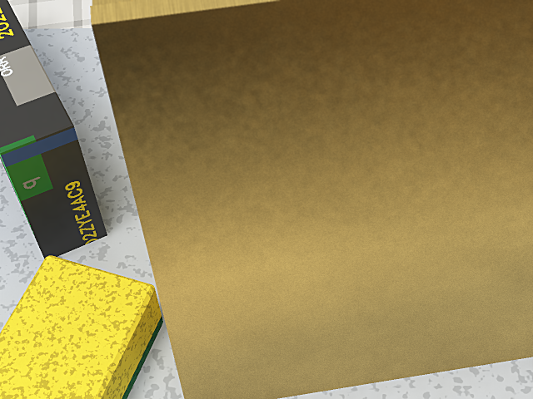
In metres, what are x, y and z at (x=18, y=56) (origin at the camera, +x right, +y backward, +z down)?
(-0.126, -0.442, -0.073)

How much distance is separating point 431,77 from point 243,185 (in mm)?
71

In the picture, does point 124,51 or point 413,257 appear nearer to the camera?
point 124,51

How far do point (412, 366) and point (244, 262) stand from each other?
13.6 cm

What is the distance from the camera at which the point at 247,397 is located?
1.368 feet

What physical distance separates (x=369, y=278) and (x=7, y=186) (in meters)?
0.256

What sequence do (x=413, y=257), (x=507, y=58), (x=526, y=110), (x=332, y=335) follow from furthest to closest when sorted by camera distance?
(x=332, y=335)
(x=413, y=257)
(x=526, y=110)
(x=507, y=58)

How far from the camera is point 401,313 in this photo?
0.376 meters

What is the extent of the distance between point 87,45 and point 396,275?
32.0 centimetres

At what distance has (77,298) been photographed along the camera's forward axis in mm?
420

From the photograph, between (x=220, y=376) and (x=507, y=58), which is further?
(x=220, y=376)

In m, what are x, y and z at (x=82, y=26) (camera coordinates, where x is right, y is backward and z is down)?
(-0.126, -0.596, -0.119)

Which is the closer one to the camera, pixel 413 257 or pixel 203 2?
pixel 203 2

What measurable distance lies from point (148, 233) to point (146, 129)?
0.174ft

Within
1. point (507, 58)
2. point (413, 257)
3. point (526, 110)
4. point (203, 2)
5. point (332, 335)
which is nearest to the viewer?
point (203, 2)

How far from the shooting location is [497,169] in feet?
0.997

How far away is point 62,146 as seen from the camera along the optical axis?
16.51 inches

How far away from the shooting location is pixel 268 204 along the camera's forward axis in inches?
11.76

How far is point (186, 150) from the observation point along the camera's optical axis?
0.270 meters

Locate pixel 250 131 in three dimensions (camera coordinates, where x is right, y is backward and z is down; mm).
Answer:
(-5, -268, -21)

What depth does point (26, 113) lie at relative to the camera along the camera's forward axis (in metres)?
0.417

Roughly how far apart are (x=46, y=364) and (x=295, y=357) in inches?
4.51

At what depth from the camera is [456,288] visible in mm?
366
